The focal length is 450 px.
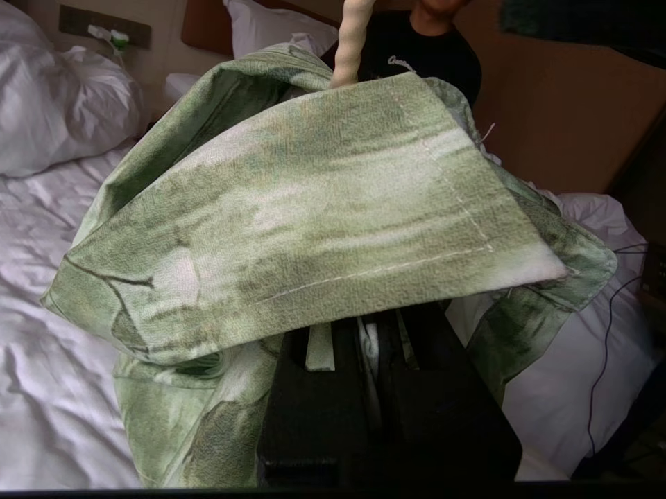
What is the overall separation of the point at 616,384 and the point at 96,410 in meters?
1.050

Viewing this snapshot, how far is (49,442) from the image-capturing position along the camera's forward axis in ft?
1.339

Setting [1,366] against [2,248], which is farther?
[2,248]

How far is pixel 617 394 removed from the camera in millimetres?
1015

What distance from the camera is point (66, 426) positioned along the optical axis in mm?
427

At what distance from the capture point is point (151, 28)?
1.796 meters

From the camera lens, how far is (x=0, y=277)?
1.843 ft

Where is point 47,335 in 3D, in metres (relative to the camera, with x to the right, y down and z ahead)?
(-0.341, 0.103, 0.509)

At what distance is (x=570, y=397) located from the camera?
3.310 feet

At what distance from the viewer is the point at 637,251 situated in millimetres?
1319

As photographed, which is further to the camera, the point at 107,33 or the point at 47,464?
the point at 107,33

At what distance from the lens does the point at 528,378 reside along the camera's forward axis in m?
1.051

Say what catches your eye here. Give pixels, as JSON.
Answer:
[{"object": "collar", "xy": [311, 207]}]

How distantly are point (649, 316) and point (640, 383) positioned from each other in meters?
0.163

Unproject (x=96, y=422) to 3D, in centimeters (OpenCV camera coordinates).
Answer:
(-24.4, 17.9, 44.2)

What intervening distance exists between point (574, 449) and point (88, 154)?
1271mm

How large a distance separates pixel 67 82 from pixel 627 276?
4.558ft

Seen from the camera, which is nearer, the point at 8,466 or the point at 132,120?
the point at 8,466
